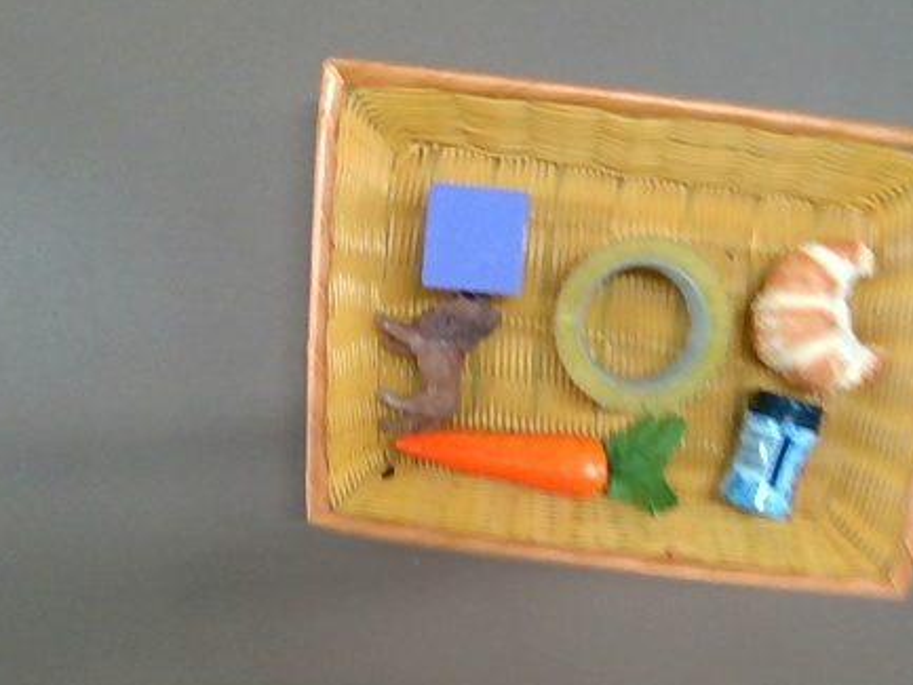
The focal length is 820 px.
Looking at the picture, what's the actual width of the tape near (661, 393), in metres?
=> 0.111
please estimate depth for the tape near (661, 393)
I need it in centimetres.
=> 53.8
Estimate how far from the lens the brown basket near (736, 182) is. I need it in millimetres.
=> 531
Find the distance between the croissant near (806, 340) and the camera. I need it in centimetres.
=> 51.0
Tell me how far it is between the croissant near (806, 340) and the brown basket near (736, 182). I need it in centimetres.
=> 11.4
